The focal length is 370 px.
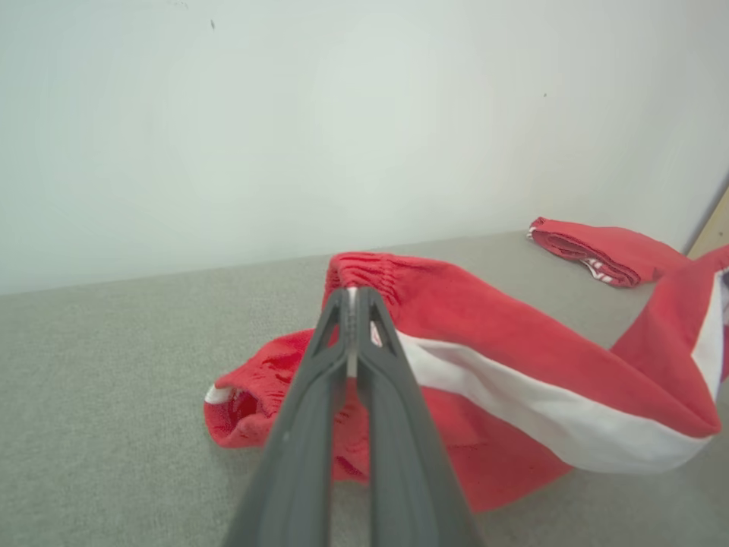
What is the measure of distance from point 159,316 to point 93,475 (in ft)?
0.51

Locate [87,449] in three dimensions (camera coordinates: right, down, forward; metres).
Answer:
(-0.176, 0.112, 0.216)

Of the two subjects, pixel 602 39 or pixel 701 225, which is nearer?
pixel 602 39

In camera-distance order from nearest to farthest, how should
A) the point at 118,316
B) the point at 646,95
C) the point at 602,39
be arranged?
the point at 118,316
the point at 602,39
the point at 646,95

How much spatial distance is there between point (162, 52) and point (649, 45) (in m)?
0.90

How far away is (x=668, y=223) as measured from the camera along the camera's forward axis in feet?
3.60

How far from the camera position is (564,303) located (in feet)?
1.46

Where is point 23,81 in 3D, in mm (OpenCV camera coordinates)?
(-388, -220, 393)

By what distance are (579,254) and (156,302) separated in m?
0.55

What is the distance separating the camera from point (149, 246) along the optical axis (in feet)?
1.75

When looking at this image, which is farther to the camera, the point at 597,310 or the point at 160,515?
the point at 597,310

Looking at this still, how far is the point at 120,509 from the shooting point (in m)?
0.19

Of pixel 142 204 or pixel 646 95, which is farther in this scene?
pixel 646 95

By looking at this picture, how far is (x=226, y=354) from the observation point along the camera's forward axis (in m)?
0.30

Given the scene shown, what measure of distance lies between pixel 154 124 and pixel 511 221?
70.1 cm

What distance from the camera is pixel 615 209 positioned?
3.170 ft

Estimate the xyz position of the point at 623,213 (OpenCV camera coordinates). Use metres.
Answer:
(0.676, -0.157, 0.986)

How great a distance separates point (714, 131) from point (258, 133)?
116.7 cm

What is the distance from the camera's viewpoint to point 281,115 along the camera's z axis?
1.738 feet

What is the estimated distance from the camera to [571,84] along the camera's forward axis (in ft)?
2.37

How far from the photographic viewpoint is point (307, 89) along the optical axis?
0.53 m

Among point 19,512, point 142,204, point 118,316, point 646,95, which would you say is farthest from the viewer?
point 646,95

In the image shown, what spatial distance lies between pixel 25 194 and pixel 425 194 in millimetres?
606
